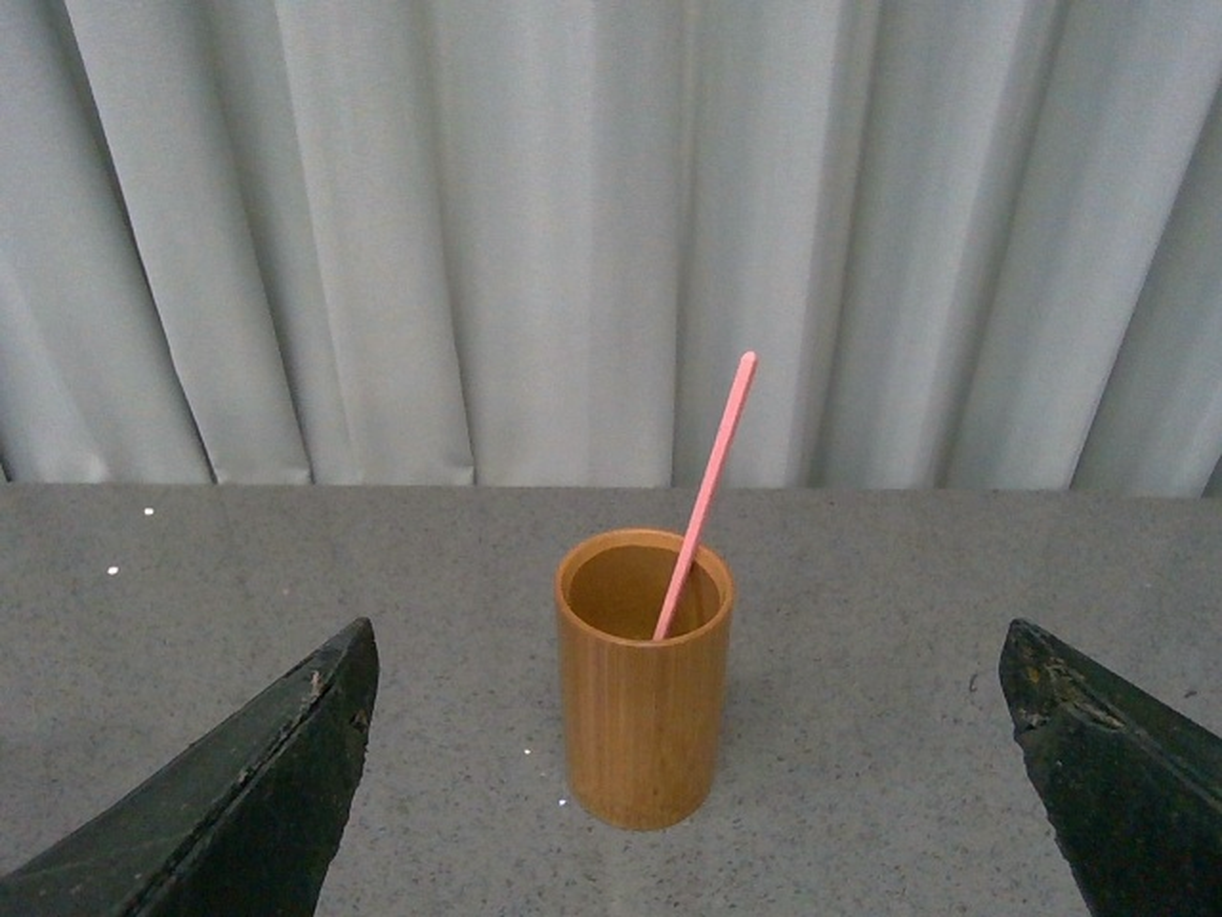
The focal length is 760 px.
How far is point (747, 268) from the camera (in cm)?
58.8
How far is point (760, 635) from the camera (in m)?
0.502
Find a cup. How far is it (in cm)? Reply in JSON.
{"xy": [642, 698], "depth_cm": 33.1}
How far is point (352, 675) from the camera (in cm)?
9.0
